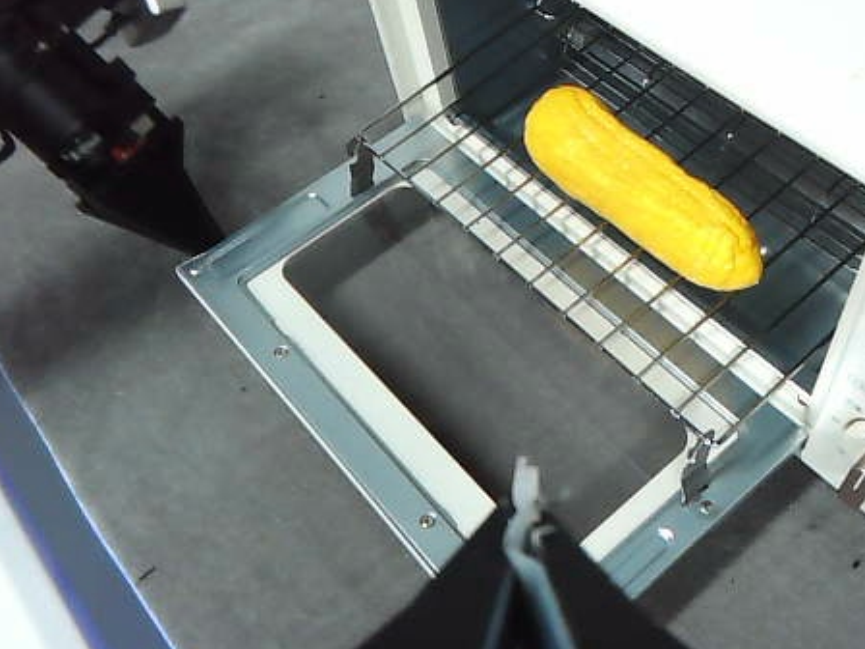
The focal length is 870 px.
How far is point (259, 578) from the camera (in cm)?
41.6
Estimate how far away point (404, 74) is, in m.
0.48
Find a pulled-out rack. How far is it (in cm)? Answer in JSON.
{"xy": [564, 277], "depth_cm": 45.3}
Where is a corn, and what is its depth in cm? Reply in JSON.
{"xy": [643, 186], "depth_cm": 37.1}
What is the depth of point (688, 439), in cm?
39.6
